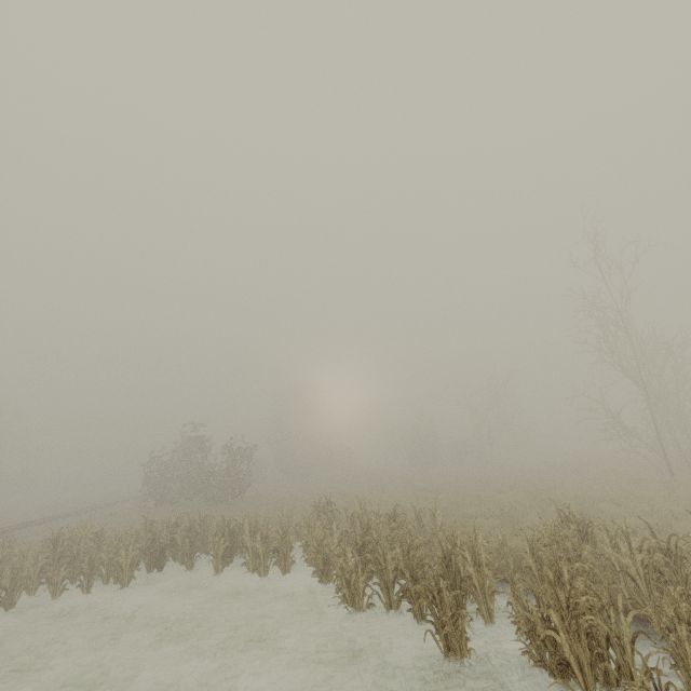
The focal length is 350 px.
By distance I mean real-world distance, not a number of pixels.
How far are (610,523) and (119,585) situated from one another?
18.1 meters

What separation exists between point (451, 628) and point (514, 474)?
1027 inches

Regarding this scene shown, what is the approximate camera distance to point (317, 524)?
1202 centimetres

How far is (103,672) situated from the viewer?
7.86 meters

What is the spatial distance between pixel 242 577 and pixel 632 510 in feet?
52.0

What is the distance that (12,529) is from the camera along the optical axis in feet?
77.7

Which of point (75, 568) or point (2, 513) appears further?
point (2, 513)

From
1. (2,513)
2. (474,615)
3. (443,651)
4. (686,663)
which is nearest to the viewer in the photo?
(686,663)

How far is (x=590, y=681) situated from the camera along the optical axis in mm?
4746

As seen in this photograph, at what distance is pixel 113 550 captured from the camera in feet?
41.7

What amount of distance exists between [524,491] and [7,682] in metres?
20.7

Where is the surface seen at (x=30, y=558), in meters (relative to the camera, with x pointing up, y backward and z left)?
(-7.69, -12.45, 11.34)

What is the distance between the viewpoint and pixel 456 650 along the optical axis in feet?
20.6

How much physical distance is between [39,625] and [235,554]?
6215 mm

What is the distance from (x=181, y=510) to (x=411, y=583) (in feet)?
86.6

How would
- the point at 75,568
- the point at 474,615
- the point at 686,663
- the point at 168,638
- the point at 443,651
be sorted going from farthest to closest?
the point at 75,568 > the point at 168,638 > the point at 474,615 > the point at 443,651 > the point at 686,663

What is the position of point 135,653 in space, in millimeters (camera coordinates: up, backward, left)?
(-7563, -8477, 5152)

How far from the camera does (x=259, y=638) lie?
8672mm

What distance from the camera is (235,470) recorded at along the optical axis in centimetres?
2861

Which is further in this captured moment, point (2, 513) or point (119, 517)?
point (2, 513)

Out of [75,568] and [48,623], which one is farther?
[75,568]
